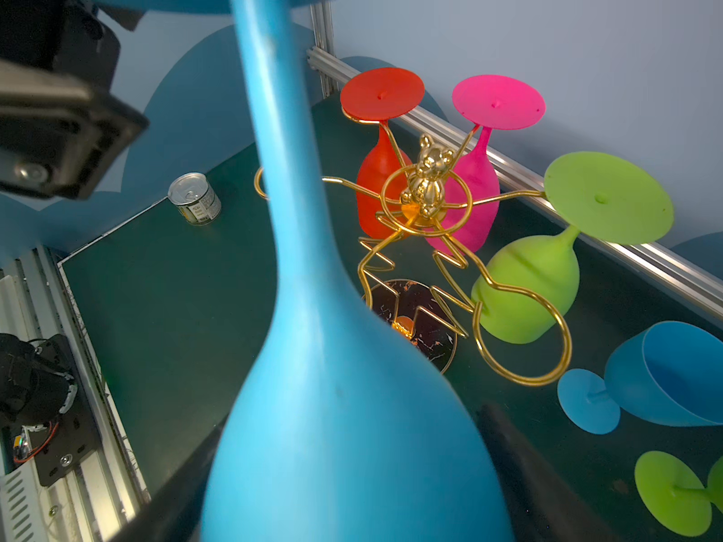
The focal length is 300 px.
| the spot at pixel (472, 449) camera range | 6.5 centimetres |
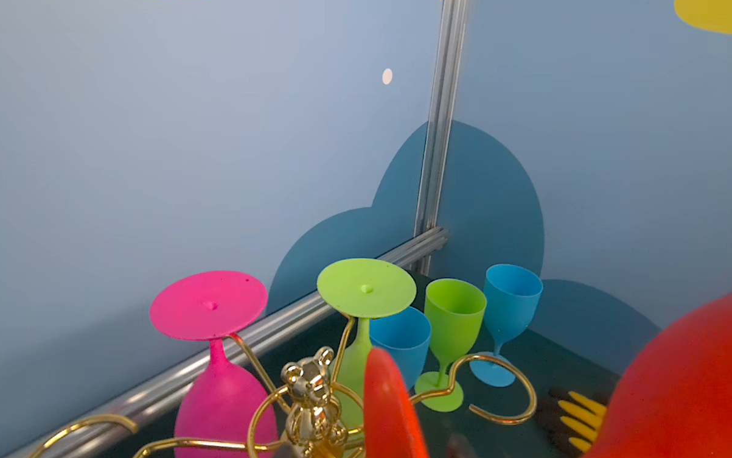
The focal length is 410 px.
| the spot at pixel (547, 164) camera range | 73.4 centimetres |
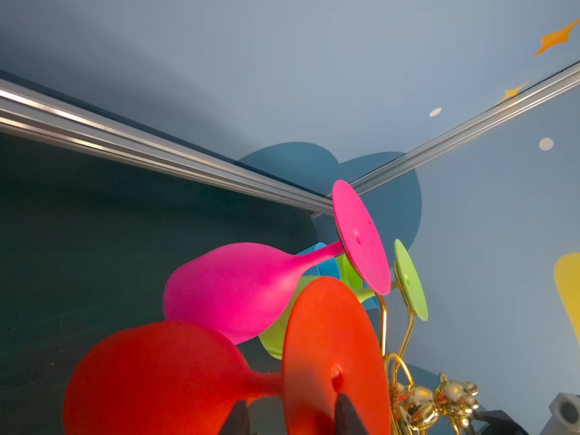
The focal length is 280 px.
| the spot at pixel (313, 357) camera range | 8.9 centimetres |
